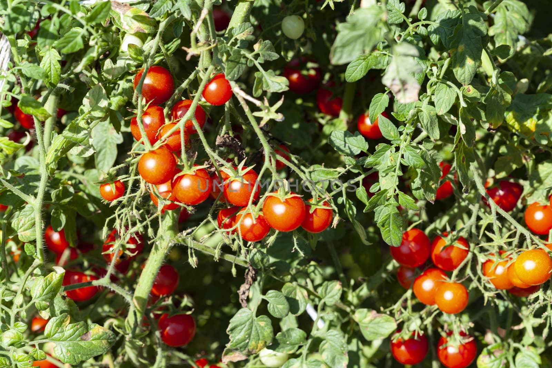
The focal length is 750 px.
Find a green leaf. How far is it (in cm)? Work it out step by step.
Position in the image: (374, 324)
Endpoints: (353, 316), (394, 330)
Size in pixels = √((394 - 353)² + (330 - 316)²) = 43 px
Actual size ≈ 3.5 cm
Distance = focal length · actual size / size in pixels = 750 · 3.5 / 43 = 61.0 cm
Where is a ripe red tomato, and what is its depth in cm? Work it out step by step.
Position in the image: (284, 212)
Endpoints: (263, 209), (305, 213)
Size in pixels = √((305 - 263)² + (213 - 209)²) = 42 px
Actual size ≈ 2.7 cm
Distance = focal length · actual size / size in pixels = 750 · 2.7 / 42 = 48.2 cm
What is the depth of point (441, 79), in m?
0.498
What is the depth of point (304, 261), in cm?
64.1
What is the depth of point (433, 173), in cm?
51.3
